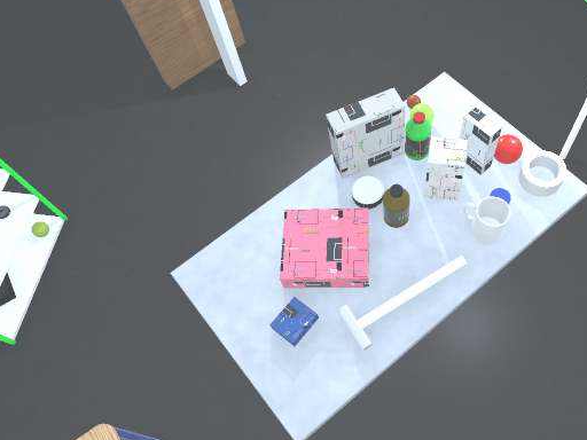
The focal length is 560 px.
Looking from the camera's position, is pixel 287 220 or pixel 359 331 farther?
pixel 287 220

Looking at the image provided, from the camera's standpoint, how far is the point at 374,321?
1283mm

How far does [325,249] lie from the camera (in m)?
1.337

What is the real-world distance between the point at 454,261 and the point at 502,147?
33.0cm

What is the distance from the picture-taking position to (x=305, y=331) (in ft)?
4.270

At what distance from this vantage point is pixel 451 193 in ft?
4.530

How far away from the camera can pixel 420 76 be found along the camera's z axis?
2.770 meters

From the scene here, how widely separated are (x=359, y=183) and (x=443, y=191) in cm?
21.5

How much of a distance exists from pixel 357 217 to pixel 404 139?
0.253m

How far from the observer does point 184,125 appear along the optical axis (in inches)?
112.37

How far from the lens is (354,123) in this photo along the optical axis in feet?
4.319

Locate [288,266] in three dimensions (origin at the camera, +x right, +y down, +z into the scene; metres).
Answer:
(-0.011, 0.111, 1.332)

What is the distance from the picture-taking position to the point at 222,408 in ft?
7.136

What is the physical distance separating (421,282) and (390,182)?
0.301 meters

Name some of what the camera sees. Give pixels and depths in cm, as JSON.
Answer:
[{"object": "bottle", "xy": [396, 206], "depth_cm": 131.3}, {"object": "box", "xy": [445, 167], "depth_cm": 128.7}]

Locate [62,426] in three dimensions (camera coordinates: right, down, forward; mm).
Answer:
(-898, 810, 2249)
